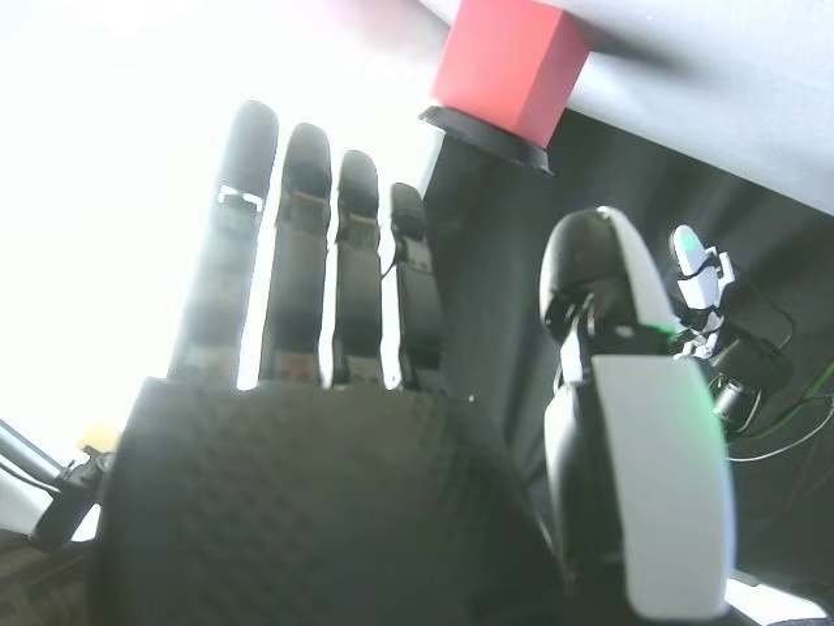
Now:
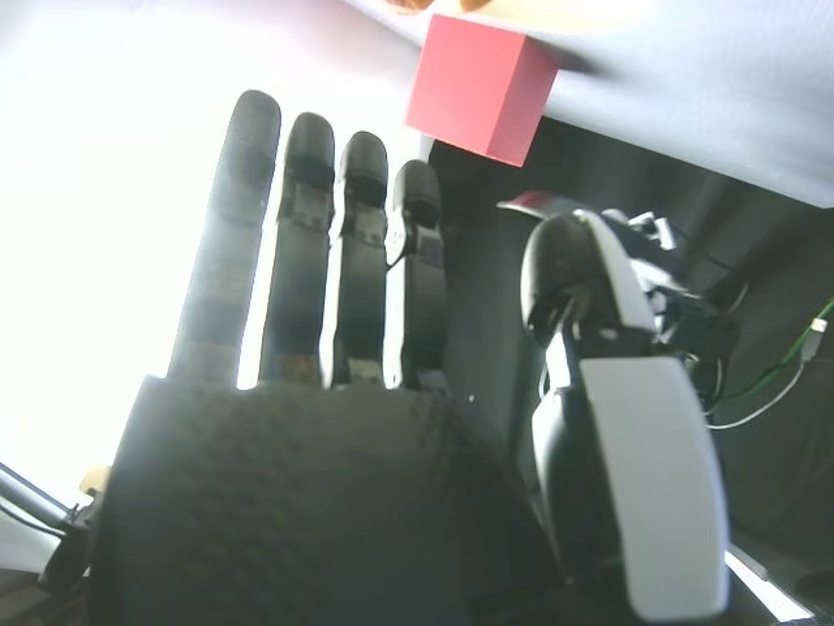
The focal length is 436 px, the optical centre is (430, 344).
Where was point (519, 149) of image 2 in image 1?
[545, 130]
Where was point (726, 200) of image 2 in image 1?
[739, 202]
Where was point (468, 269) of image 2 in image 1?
[476, 259]
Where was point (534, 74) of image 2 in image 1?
[567, 54]
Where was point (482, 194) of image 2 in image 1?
[492, 189]
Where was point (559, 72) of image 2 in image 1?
[591, 55]
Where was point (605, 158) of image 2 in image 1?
[622, 155]
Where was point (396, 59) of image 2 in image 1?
[422, 35]
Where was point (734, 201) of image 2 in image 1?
[749, 206]
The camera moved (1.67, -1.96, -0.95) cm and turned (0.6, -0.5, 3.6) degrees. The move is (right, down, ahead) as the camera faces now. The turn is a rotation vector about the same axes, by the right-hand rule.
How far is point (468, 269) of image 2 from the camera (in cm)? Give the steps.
Same point in image 1: (476, 259)
Lens distortion: small
With the camera's turn undone = (476, 259) rotated by (-0.6, 0.5, -3.6) degrees = (474, 261)
Shift in y = 261 - 269 = -8 px, too small to triangulate
Depth by eye ~ 124.3 cm
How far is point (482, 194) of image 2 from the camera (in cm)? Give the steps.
Same point in image 1: (492, 189)
Lens distortion: small
With the camera's turn undone = (492, 189) rotated by (-0.6, 0.5, -3.6) degrees = (486, 190)
Shift in x = 486 - 482 = 4 px, too small to triangulate
Depth by eye ~ 115.9 cm
